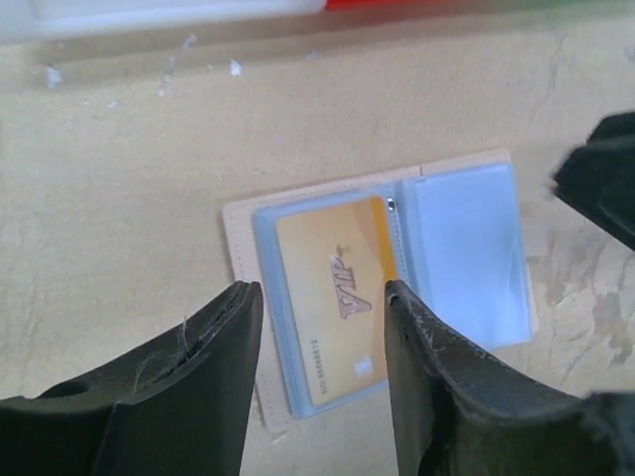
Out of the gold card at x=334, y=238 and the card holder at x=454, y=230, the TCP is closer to the gold card.
